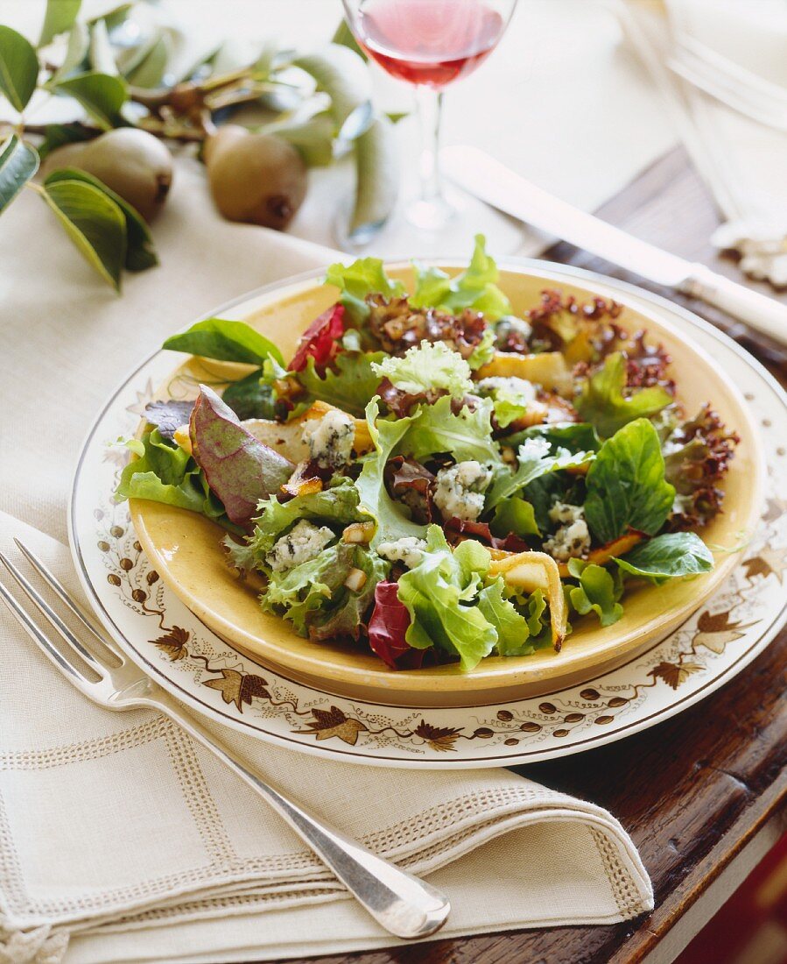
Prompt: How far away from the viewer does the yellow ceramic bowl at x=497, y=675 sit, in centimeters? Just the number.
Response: 47.8

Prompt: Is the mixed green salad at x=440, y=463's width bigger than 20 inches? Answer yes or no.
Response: No.

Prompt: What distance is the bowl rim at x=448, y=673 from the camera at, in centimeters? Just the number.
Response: 48.2

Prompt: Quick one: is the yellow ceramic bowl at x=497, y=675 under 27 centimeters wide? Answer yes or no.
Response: Yes.

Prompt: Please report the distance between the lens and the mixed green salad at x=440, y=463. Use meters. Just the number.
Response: 0.544

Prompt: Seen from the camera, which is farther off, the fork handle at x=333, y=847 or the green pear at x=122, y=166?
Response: green pear

